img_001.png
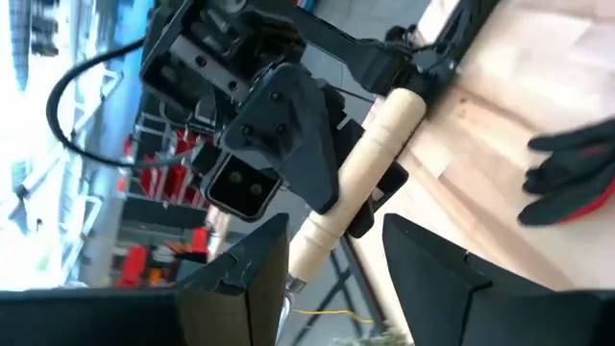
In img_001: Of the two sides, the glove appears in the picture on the right.
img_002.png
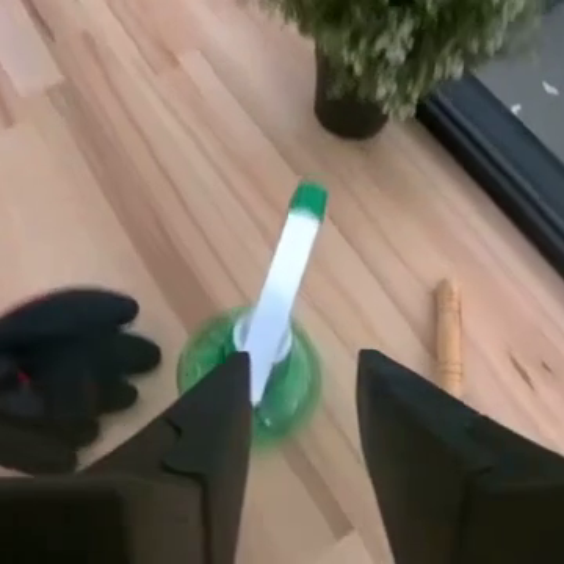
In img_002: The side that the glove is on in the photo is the left.
